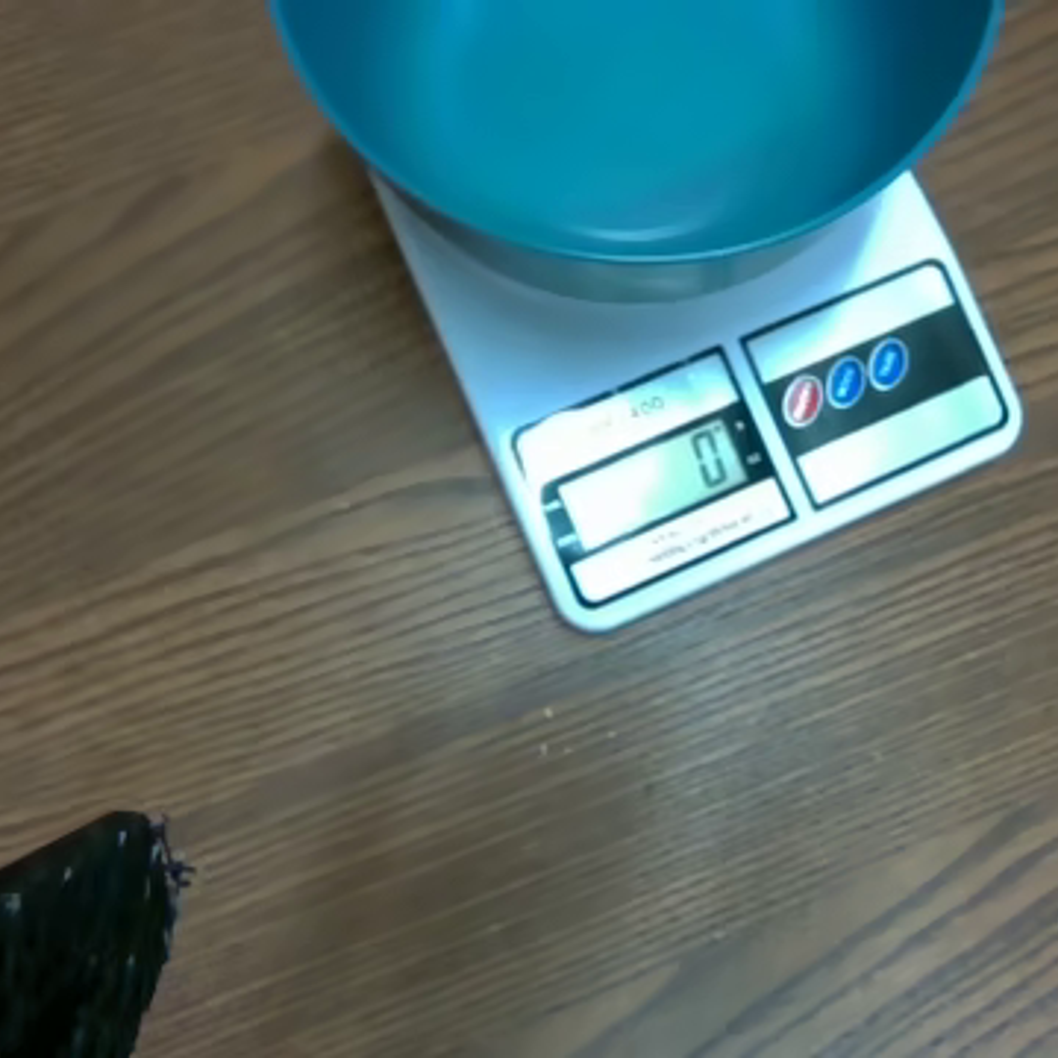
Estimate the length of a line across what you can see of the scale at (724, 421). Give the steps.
Actual size ~ 15.1 cm
Opposite edges: (473, 417), (935, 219)
Size in pixels = sqrt((935 - 473)**2 + (417 - 219)**2) = 503 px
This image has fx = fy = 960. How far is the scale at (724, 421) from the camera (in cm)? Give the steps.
Depth = focal length * actual size / size in pixels = 960 * 15.1 / 503 = 28.8 cm
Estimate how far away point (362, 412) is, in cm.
29.3
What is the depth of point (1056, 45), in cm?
32.8
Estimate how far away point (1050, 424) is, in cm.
30.4
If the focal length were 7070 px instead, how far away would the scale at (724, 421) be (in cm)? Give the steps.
Depth = focal length * actual size / size in pixels = 7070 * 15.1 / 503 = 212.2 cm
